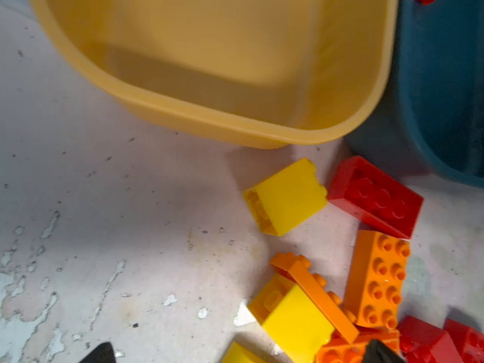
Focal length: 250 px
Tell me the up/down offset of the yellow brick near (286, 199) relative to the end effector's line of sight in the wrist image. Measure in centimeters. 2.1 centimetres up
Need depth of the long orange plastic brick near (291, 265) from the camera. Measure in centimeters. 15.5 centimetres
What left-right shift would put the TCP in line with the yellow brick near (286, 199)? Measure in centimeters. 3.1 centimetres to the right
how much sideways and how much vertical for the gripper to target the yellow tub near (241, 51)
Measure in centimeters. 0.4 centimetres to the right, 9.7 centimetres up
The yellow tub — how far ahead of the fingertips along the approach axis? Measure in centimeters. 14.0 centimetres
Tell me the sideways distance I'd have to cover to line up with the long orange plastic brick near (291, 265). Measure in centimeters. 3.4 centimetres to the right
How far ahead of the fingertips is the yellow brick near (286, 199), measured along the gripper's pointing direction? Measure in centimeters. 7.6 centimetres
